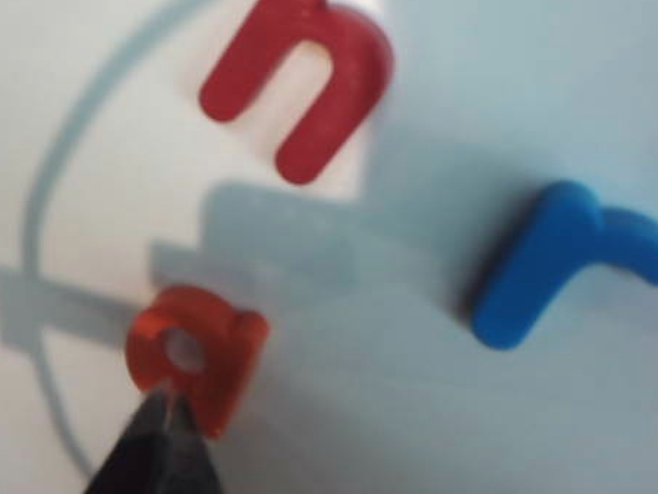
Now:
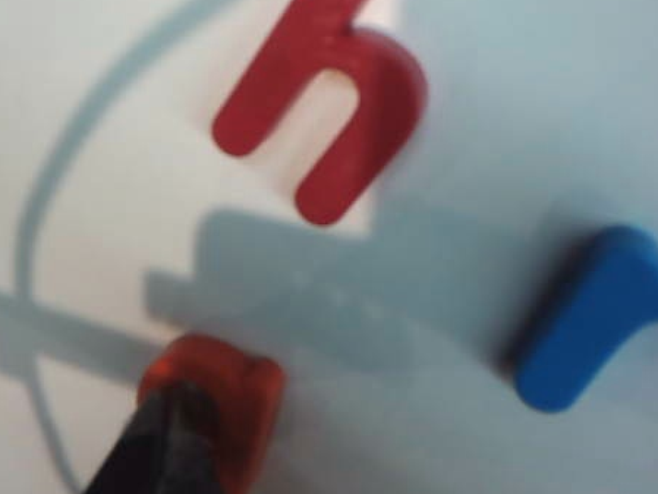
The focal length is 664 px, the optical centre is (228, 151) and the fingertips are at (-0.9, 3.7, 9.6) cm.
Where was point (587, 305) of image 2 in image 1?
[534, 249]
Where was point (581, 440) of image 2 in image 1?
[529, 376]
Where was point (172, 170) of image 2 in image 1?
[163, 138]
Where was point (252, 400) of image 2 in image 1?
[239, 349]
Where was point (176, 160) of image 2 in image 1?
[167, 128]
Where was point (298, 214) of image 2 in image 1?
[278, 176]
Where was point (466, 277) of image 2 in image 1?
[428, 231]
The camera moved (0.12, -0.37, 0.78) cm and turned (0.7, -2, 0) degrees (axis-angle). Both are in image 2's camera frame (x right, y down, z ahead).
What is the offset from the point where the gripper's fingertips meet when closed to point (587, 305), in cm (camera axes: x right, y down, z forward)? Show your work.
Match in image 1: (534, 249)
Lens distortion: small
Corrected for the turn = (534, 249) rotated by (-0.7, 2, 0) degrees = (563, 259)
Shift in y = 259 - 305 = -46 px
Pixels from centre = 259 - 151 = 108 px
Depth = (focal length * move down - pixels from centre * move ahead) / shift = (664 * (-0.37) - 108 * 0.78) / (-46) = (-245.68 - 84.24) / (-46) = -329.92 / (-46) = 7.2 cm
Right of the camera = (x - centre x) * depth / focal length = (587 - 228) * 7.2 / 664 = 3.9 cm
Down from the camera = (y - centre y) * depth / focal length = (305 - 151) * 7.2 / 664 = 1.7 cm
From the fingertips = (right, down, depth) - fingertips = (3.9, 1.7, 7.2) - (-0.9, 3.7, 9.6) = (4.8, -2.0, -2.4) cm
Between the fingers? no
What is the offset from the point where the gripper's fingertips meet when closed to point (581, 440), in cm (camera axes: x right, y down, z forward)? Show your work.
Match in image 1: (529, 376)
Lens distortion: small
Corrected for the turn = (529, 376) rotated by (-0.7, 2, 0) degrees = (559, 389)
Shift in y = 389 - 440 = -51 px
Pixels from centre = 389 - 151 = 238 px
Depth = (focal length * move down - pixels from centre * move ahead) / shift = (664 * (-0.37) - 238 * 0.78) / (-51) = (-245.68 - 185.64) / (-51) = -431.32 / (-51) = 8.5 cm
Right of the camera = (x - centre x) * depth / focal length = (581 - 228) * 8.5 / 664 = 4.5 cm
Down from the camera = (y - centre y) * depth / focal length = (440 - 151) * 8.5 / 664 = 3.7 cm
From the fingertips = (right, down, depth) - fingertips = (4.5, 3.7, 8.5) - (-0.9, 3.7, 9.6) = (5.4, 0.0, -1.1) cm
Between the fingers? no
